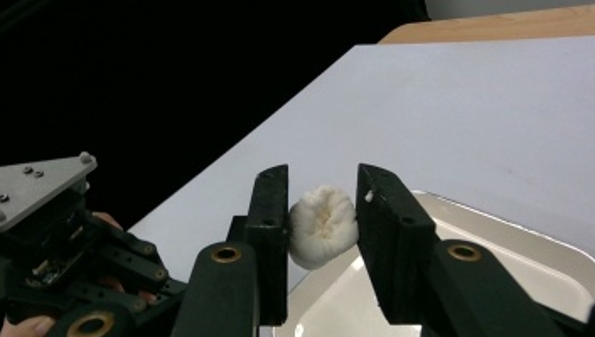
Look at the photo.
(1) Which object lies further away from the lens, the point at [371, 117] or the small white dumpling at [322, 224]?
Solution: point at [371, 117]
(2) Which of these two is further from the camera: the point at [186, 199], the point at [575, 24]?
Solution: point at [186, 199]
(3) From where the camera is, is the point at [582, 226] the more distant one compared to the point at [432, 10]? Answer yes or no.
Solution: no
